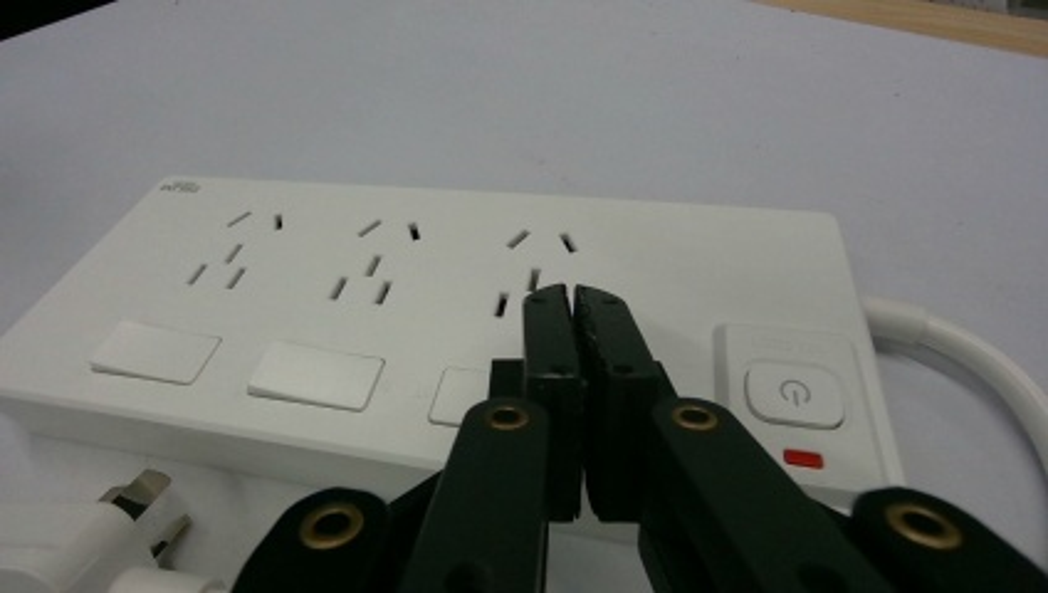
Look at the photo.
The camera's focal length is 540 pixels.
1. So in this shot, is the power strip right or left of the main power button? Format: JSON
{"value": "left"}
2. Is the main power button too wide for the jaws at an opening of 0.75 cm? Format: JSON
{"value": true}
